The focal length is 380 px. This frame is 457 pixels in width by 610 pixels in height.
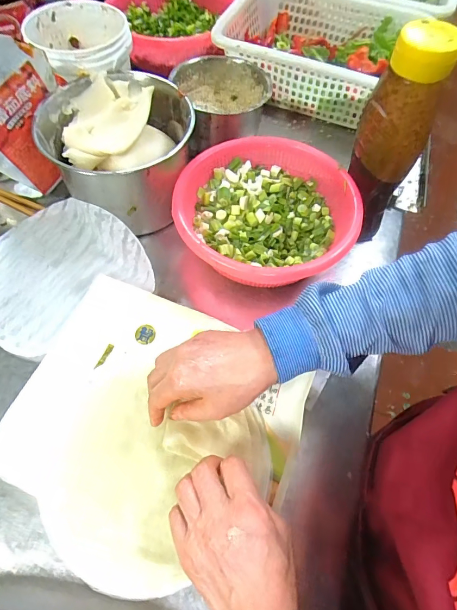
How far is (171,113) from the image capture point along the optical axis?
19.29 inches

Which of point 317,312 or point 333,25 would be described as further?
point 333,25

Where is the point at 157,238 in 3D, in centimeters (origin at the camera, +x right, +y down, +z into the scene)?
(-9.4, -8.7, 49.9)

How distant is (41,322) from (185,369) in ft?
0.723

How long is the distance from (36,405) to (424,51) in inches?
18.43

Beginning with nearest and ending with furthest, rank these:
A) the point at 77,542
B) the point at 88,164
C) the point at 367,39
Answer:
the point at 77,542 < the point at 88,164 < the point at 367,39

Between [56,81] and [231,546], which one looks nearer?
[231,546]

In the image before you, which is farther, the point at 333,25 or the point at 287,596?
the point at 333,25

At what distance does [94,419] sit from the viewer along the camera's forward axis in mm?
366

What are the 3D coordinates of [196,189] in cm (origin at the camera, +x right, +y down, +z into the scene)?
(-4.0, -14.5, 48.2)

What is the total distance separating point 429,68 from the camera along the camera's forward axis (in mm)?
330

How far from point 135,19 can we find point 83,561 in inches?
30.03

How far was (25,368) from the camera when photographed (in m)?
0.397

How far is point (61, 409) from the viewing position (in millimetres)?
371

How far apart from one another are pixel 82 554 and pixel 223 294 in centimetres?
28.8

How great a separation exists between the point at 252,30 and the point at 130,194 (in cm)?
41.7

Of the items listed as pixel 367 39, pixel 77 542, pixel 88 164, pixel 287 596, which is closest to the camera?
pixel 287 596

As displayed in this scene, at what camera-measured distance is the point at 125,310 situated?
0.432m

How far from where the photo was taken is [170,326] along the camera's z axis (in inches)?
16.70

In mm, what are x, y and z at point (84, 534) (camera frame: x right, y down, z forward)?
(-120, 192, 310)

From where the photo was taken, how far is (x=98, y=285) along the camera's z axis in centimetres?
44.0

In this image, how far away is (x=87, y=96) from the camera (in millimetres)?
467

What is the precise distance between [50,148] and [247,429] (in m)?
0.385
